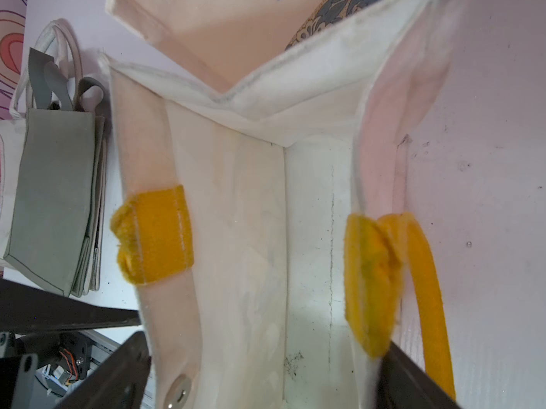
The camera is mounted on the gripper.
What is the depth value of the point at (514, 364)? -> Maybe 9.9 inches.
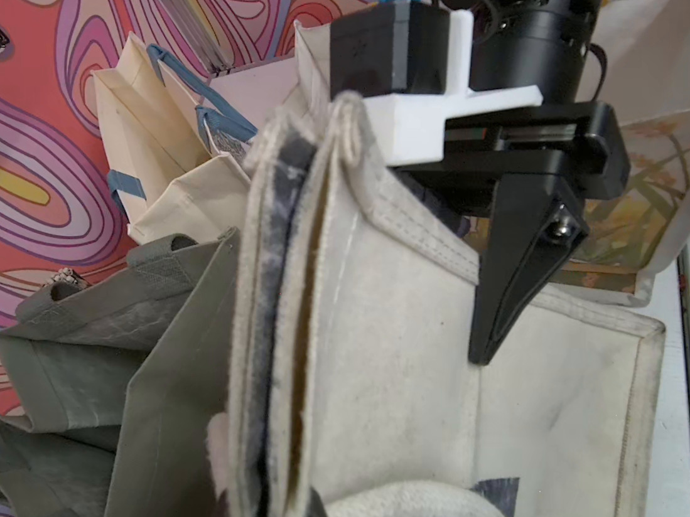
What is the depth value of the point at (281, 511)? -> Maybe 2.8 inches.
